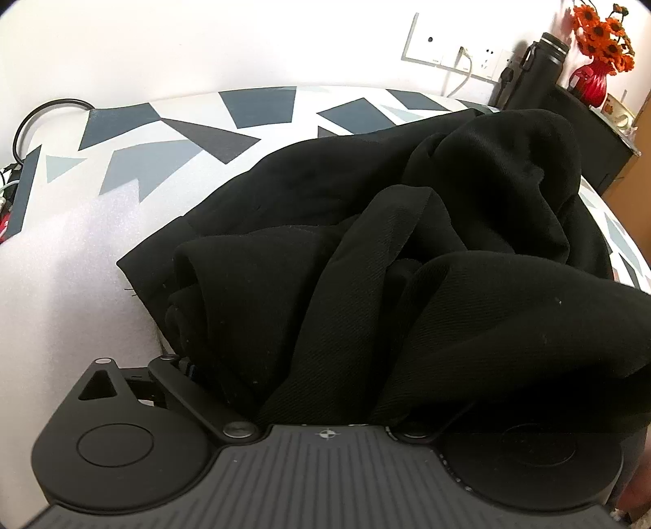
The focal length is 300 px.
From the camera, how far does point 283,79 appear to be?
1.226ft

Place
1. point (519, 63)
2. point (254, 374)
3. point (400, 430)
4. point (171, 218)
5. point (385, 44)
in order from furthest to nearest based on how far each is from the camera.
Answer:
1. point (519, 63)
2. point (385, 44)
3. point (171, 218)
4. point (254, 374)
5. point (400, 430)

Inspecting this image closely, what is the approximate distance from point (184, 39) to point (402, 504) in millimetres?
438

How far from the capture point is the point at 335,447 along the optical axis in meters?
0.057

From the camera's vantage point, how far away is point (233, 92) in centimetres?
33.8

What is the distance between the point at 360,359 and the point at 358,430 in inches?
0.92

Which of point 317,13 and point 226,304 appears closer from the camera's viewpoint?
point 226,304

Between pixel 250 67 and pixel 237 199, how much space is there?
11.61 inches

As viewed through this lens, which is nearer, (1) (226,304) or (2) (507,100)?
(1) (226,304)

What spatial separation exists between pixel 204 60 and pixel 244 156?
0.625 feet

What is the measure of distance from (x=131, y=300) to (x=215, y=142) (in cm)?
18.0

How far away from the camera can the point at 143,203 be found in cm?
21.0

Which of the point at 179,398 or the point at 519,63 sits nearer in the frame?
the point at 179,398

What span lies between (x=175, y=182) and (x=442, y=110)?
0.442m

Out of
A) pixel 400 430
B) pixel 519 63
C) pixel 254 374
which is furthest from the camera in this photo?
pixel 519 63

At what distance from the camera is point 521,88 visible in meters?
0.482

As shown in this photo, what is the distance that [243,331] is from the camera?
89 millimetres

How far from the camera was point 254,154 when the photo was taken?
0.265m

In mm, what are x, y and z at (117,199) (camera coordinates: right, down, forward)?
(-183, -61, 208)

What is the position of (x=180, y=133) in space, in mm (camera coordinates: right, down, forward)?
(-159, -146, 269)

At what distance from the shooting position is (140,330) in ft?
0.521

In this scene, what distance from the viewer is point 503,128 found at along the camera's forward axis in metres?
0.115

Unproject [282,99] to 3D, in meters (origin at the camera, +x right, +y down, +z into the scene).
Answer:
(-0.060, -0.221, 0.343)
